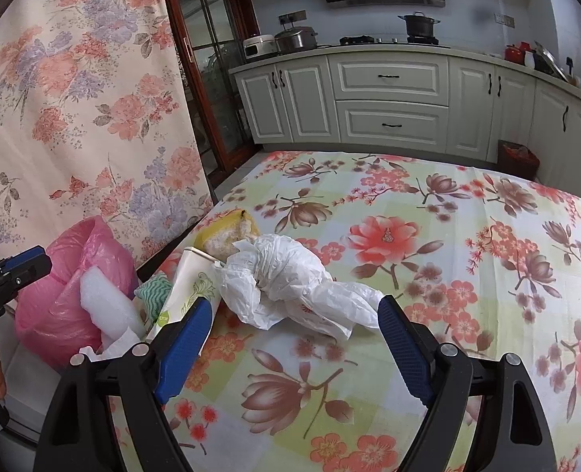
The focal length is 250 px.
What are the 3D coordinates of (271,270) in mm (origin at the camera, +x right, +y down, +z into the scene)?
(-13, 25, 175)

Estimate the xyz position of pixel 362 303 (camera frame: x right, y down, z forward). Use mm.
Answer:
(51, 48, 165)

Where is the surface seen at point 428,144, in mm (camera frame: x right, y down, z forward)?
(869, -580, 1304)

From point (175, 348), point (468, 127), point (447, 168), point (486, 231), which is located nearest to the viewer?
point (175, 348)

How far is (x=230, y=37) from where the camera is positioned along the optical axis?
1.61 meters

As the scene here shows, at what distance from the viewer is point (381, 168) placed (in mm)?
342

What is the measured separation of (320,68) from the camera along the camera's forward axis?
50.65 inches

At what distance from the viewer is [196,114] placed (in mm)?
1649

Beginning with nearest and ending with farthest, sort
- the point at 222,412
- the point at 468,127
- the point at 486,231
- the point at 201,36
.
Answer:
the point at 222,412 < the point at 486,231 < the point at 468,127 < the point at 201,36

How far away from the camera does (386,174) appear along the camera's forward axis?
1.075 feet

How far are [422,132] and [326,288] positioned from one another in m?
1.52

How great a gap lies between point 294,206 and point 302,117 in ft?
5.00

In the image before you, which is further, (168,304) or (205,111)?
(205,111)

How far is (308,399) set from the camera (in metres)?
0.15

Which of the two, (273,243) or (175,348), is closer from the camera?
(175,348)

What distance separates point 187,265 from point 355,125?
1.57m

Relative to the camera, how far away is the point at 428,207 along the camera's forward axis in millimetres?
260

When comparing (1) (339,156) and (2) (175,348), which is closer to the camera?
(2) (175,348)

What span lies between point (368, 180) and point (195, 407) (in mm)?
336

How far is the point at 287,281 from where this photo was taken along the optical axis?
0.17m

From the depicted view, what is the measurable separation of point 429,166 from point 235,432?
0.40 metres

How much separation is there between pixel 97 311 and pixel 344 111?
1.64 metres

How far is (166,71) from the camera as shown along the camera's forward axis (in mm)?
468
